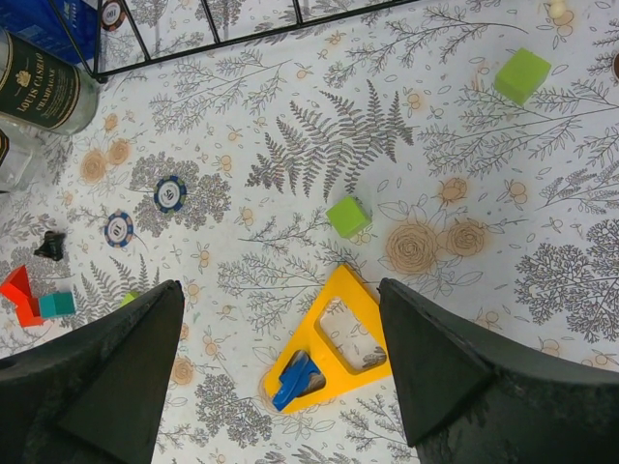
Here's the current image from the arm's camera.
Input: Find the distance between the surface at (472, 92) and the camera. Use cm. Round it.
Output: ~34 centimeters.
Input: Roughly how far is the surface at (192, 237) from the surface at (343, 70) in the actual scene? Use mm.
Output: ~214 millimeters.
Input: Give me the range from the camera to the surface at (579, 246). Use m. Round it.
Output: ~0.31 meters.
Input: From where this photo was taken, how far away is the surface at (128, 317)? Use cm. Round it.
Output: ~10 centimeters.
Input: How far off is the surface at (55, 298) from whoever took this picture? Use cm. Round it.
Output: ~45 centimeters.
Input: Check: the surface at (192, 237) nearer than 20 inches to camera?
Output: Yes.
